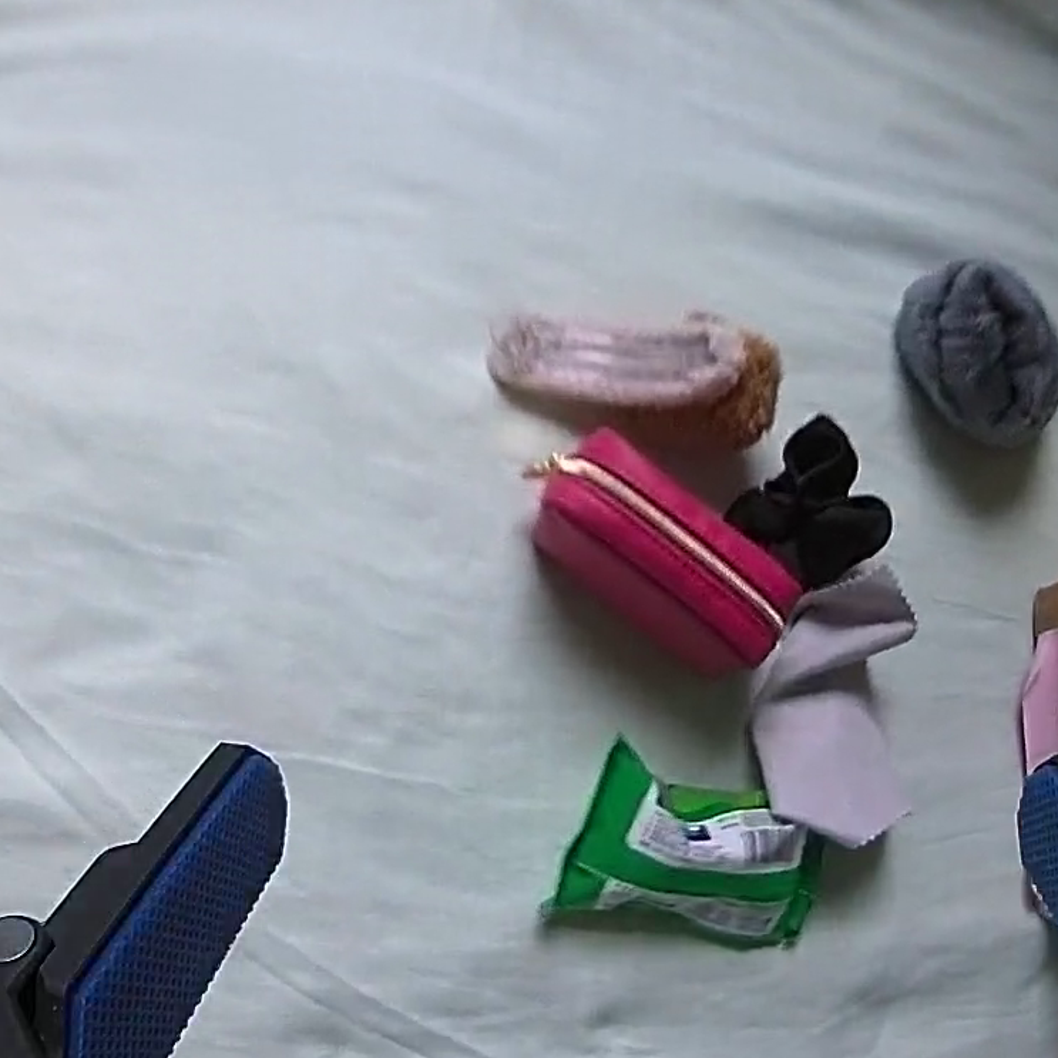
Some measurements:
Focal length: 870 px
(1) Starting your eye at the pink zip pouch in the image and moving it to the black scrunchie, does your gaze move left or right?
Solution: right
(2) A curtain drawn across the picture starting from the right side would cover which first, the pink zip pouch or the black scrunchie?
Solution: the black scrunchie
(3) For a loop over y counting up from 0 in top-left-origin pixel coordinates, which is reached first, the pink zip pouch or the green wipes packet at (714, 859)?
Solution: the pink zip pouch
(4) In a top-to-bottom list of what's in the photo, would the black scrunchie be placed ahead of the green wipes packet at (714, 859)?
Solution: yes
